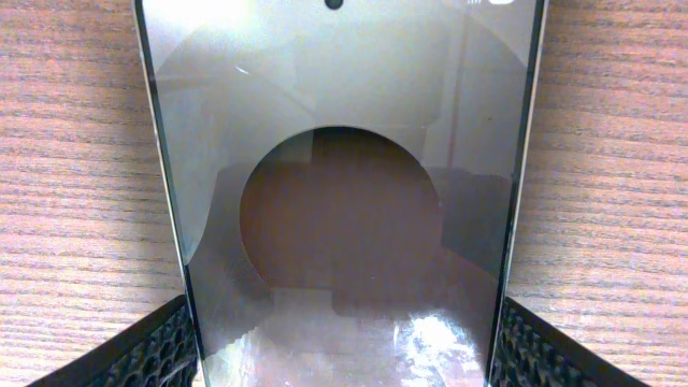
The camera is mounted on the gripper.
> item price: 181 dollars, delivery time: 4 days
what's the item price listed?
the item price is 181 dollars.
> Less than 18 centimeters from the camera: is that where the point at column 131, row 101 is? Yes or no?
Yes.
> Which is the more distant of the point at column 47, row 367 and the phone at column 344, row 194? Reply in plain English.
I think the point at column 47, row 367.
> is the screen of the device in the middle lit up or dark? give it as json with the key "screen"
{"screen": "dark"}
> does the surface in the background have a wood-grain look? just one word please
yes
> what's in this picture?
a flat, glossy phone-like device with reflections on its front, seen up close over a brown wood-grain surface, with dark gripper fingers at the bottom corners.
